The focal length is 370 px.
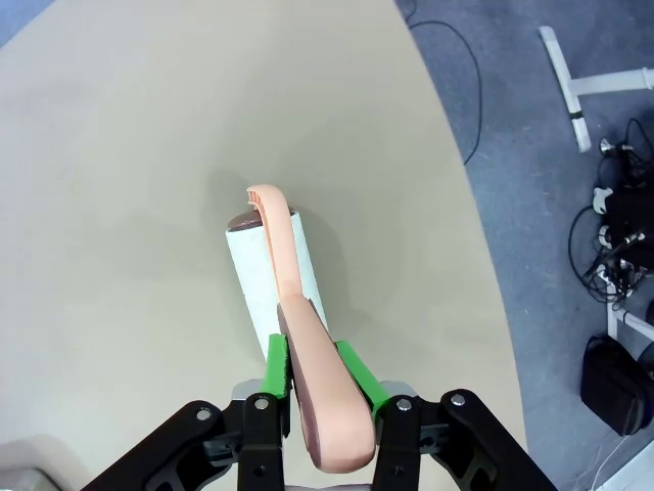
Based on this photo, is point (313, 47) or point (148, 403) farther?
point (148, 403)

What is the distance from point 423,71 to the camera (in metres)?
0.220

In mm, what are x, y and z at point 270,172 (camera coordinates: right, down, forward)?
(-37, -50, 230)

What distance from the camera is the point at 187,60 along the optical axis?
0.206 metres

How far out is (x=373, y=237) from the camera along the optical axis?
246 millimetres

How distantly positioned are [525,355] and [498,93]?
3.250 ft

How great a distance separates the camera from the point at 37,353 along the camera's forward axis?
0.247 metres

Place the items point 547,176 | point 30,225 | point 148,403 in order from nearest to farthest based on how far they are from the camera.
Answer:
1. point 30,225
2. point 148,403
3. point 547,176

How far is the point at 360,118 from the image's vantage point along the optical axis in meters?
0.226

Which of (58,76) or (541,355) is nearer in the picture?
(58,76)

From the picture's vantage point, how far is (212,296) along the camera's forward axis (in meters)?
0.247

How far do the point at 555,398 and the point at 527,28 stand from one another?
1541 mm

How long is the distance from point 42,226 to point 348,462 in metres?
0.269

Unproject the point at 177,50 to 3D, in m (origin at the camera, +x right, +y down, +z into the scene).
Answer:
(-0.098, -0.131, 0.203)

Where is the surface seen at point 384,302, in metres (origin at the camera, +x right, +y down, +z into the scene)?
(0.040, 0.036, 0.259)

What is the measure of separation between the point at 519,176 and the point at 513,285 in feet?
1.272

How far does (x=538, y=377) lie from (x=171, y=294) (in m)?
1.569

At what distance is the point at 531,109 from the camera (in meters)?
1.060

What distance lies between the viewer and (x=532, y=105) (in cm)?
105.8

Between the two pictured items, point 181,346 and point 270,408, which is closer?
point 270,408

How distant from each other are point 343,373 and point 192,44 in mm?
215

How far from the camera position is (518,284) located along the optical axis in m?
1.215

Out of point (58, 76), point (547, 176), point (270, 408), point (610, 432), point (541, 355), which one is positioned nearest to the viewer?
point (270, 408)
